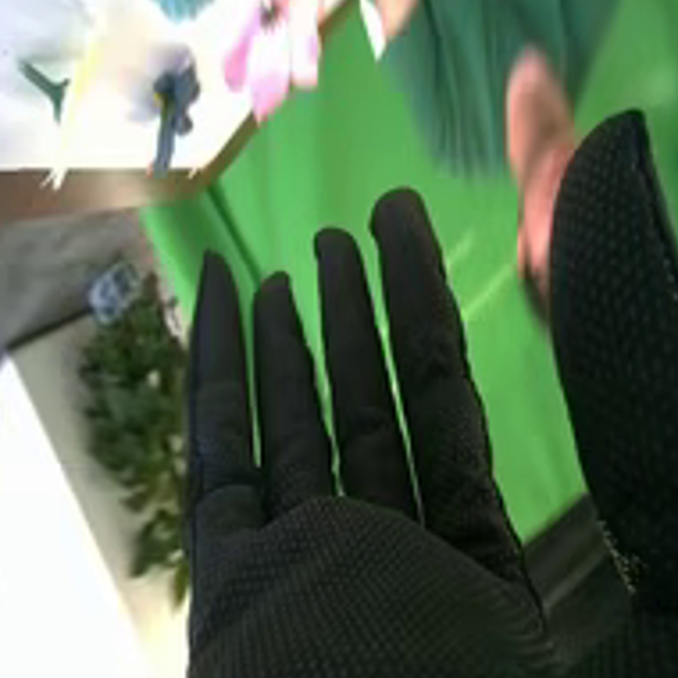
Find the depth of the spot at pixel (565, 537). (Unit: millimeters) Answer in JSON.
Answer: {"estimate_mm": 2831}
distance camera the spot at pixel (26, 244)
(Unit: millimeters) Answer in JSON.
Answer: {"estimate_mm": 1941}
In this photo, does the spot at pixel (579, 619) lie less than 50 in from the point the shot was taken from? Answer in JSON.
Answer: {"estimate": false}
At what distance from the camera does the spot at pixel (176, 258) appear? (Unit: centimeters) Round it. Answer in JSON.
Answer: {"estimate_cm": 146}
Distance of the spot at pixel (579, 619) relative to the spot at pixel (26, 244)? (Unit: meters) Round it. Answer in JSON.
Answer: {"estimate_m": 3.36}
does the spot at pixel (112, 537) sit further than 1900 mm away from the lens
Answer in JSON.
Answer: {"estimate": true}
